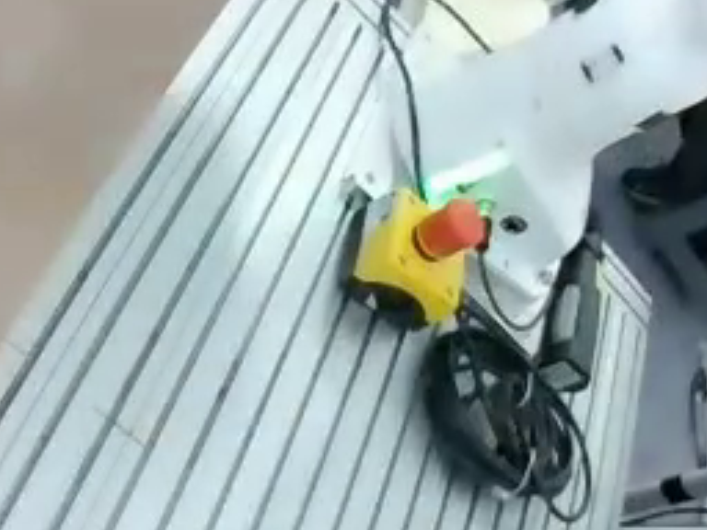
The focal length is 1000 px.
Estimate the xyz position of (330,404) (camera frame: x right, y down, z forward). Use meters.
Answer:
(-0.013, 0.077, 0.555)

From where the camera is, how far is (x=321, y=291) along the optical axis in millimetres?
578

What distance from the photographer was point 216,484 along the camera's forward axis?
490 mm

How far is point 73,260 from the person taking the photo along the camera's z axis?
419mm

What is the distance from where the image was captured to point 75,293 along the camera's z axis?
426 millimetres

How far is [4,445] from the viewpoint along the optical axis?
0.371 metres

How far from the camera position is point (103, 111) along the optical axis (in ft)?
1.427

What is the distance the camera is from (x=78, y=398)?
42.9 centimetres

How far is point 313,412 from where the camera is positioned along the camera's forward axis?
0.547 metres

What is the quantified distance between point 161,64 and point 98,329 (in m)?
0.128

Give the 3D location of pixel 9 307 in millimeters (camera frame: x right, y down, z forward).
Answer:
(-137, 15, 384)

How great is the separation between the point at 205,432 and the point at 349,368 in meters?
0.110

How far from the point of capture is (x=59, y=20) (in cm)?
43.2

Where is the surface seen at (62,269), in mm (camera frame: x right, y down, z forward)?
(-123, 0, 412)
